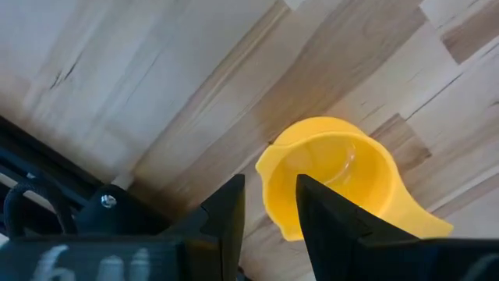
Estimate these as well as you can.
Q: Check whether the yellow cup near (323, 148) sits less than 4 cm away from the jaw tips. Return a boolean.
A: False
